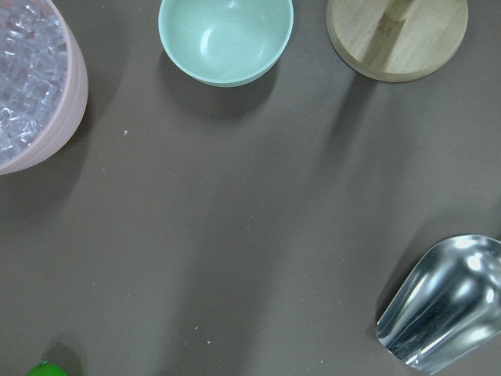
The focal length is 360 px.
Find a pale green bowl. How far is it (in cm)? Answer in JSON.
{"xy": [225, 42], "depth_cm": 40.7}
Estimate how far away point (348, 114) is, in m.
0.397
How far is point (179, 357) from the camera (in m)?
0.382
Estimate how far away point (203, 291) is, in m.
0.388
